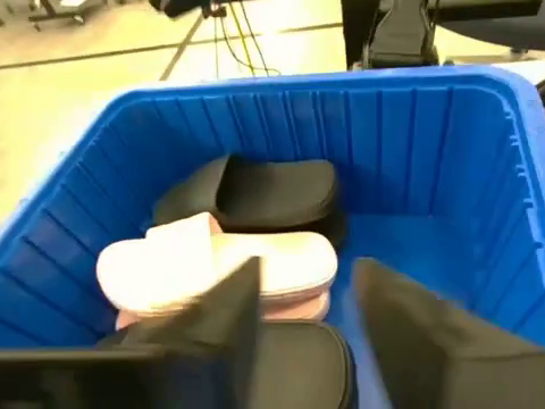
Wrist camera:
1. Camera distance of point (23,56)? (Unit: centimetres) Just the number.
345.0
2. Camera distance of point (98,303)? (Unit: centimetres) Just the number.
37.9
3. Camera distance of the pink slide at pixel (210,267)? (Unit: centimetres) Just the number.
35.2
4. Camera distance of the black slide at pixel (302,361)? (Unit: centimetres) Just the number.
26.9
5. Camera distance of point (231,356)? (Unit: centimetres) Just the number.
6.6
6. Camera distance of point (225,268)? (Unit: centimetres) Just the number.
35.7
